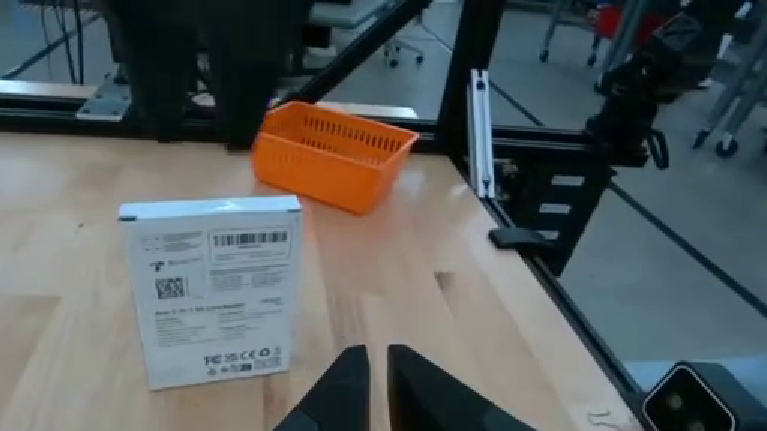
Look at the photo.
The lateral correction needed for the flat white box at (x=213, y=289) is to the left.
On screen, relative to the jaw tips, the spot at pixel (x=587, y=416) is lower.
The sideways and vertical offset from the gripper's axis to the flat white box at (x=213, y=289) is 7.1 centimeters left and 3.7 centimeters down.
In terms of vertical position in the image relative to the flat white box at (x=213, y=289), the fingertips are further down.
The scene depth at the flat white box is 25.3 centimeters.
